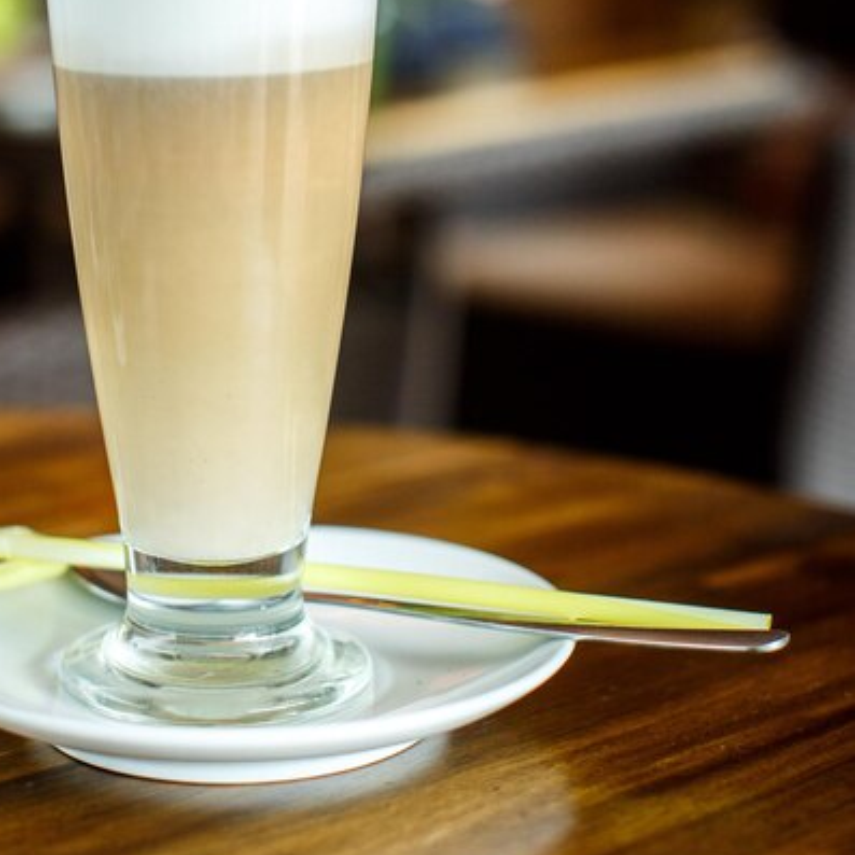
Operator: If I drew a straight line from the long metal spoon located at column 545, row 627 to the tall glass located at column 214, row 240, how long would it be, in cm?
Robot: ~11.0 cm
